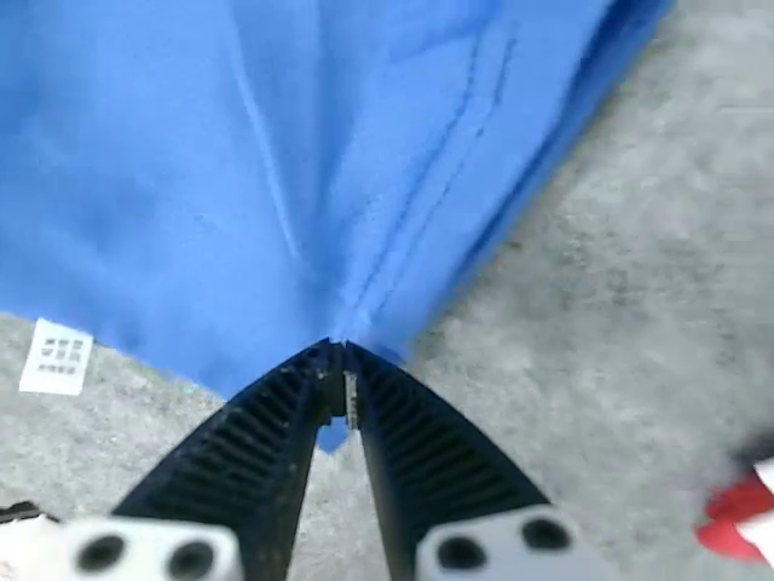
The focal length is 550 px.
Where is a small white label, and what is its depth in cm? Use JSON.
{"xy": [55, 356], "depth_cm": 18.5}
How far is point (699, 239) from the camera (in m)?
0.135
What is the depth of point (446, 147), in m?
0.133
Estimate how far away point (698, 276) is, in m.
0.140
